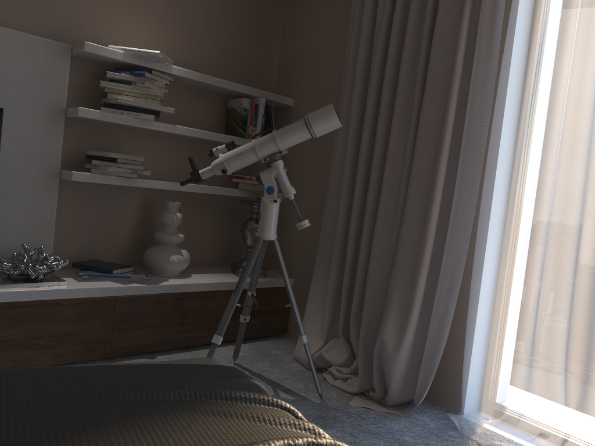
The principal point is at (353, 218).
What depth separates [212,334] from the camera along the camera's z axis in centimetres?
301

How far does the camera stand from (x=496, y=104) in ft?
7.66

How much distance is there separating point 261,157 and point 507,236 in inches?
46.2

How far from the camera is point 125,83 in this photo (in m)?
2.71

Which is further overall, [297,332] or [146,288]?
[297,332]

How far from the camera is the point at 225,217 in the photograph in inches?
138

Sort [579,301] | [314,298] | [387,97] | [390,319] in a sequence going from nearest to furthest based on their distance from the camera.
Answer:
[579,301] → [390,319] → [387,97] → [314,298]

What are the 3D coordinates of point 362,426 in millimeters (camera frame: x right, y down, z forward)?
(39, 906, 2220)

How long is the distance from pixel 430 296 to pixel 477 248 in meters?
0.33

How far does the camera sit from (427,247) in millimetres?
2371

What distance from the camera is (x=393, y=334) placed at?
2.40 meters

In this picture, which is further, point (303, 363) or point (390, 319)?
point (303, 363)

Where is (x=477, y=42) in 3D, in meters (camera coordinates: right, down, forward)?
(0.57, -0.81, 2.35)

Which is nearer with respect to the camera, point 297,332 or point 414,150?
point 414,150

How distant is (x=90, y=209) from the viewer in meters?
2.88

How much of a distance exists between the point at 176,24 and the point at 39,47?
31.3 inches

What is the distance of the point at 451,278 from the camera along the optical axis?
7.70ft

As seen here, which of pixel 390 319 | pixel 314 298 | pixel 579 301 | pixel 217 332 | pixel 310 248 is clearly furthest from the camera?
pixel 310 248

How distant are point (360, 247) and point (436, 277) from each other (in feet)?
1.47

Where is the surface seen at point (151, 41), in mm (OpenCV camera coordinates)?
(-1188, -1037, 3004)

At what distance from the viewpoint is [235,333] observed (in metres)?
3.12

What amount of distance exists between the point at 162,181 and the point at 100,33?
0.86 meters

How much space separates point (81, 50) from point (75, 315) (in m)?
1.32
